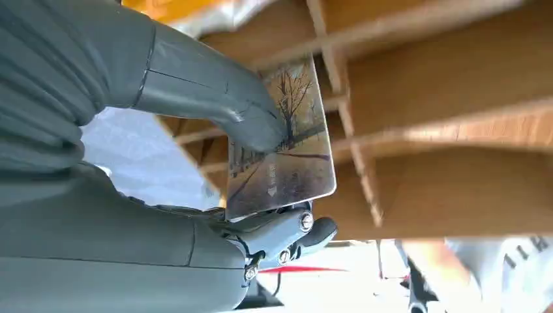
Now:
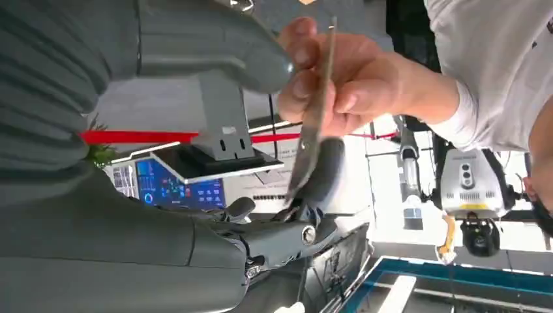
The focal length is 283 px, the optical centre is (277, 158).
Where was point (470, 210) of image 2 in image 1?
out of view
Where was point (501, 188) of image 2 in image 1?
out of view
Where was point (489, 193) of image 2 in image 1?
out of view
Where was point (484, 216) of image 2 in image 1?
out of view
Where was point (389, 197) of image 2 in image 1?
out of view
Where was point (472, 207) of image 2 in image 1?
out of view
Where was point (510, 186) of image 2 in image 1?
out of view
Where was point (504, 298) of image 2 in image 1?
out of view
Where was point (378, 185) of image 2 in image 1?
out of view
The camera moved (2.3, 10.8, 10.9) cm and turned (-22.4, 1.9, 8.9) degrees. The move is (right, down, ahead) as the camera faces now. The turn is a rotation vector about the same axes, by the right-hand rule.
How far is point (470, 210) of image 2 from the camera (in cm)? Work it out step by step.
Match in image 1: out of view, so can't triangulate
Estimated depth ≈ 150.7 cm
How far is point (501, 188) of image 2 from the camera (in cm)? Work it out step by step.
Match in image 1: out of view, so can't triangulate
Estimated depth ≈ 143.7 cm
